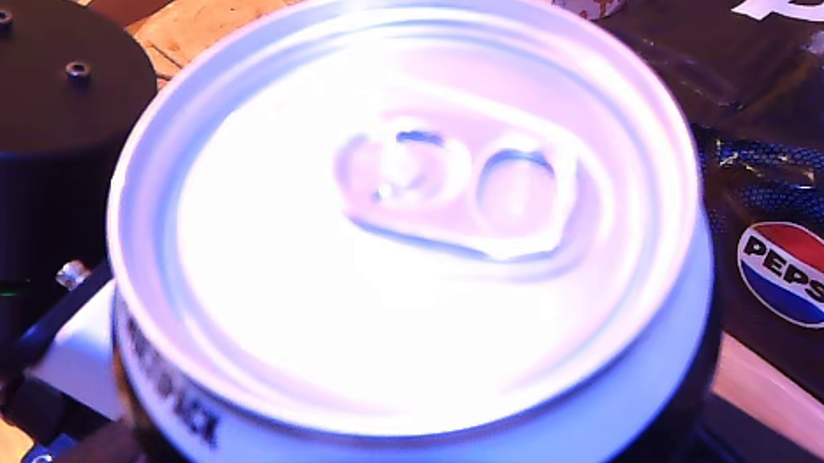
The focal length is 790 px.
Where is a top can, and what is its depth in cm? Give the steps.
Position in the image: (407, 206)
Endpoints: (111, 211), (696, 211)
Apparent size = 696 − 111 = 585 px
Real size ≈ 6.0 cm
Depth = focal length × real size / apparent size = 790 × 6.0 / 585 = 8.1 cm
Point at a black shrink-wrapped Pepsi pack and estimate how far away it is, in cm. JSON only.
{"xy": [810, 44], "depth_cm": 43.6}
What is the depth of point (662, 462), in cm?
8.0
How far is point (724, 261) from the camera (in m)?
0.431
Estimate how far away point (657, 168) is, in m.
0.085
